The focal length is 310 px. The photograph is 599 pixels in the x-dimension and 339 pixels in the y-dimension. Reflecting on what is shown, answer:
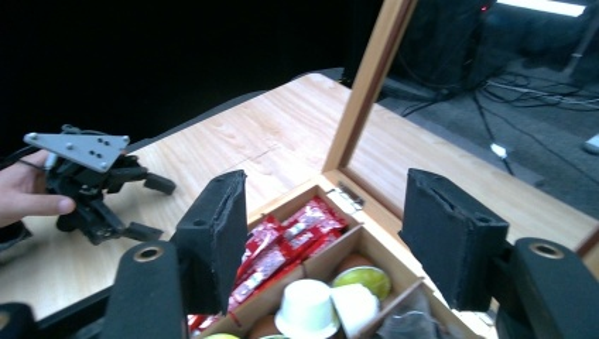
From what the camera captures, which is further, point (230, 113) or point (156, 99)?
point (156, 99)

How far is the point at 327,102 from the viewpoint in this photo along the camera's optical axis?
577 millimetres

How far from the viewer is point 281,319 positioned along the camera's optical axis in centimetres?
25.3

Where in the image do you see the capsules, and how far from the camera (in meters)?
(308, 308), 0.243 meters

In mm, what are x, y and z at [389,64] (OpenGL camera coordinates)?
(82, 96, -275)

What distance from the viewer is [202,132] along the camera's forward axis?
1.781 feet

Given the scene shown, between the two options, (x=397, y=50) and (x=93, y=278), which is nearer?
(x=397, y=50)

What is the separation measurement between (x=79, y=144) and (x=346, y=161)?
0.28m

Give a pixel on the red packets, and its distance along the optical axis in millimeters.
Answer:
[290,240], 305 millimeters

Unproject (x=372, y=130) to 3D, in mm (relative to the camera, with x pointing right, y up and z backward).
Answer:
(72, 39, -300)

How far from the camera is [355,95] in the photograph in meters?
0.30

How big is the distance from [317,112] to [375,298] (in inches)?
14.38

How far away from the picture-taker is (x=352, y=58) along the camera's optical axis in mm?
1534

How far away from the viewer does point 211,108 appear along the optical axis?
3.424 feet

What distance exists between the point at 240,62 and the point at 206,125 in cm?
57.6

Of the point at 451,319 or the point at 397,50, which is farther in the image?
the point at 397,50

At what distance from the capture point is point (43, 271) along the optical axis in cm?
36.9

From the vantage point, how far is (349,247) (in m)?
0.29

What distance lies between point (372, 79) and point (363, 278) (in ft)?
0.59
